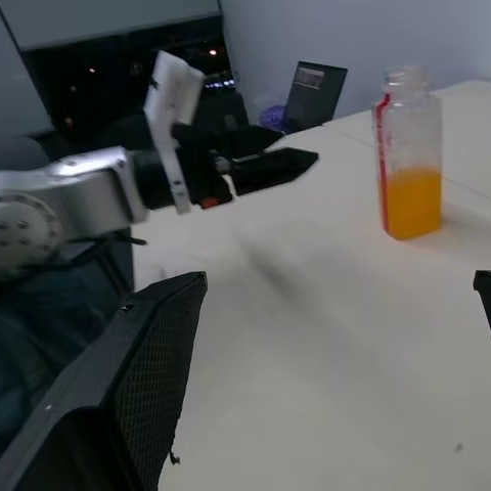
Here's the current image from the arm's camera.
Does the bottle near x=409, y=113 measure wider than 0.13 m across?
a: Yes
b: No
b
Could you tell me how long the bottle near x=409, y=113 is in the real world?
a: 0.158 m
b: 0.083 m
a
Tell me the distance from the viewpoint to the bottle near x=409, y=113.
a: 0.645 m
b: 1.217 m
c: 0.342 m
c
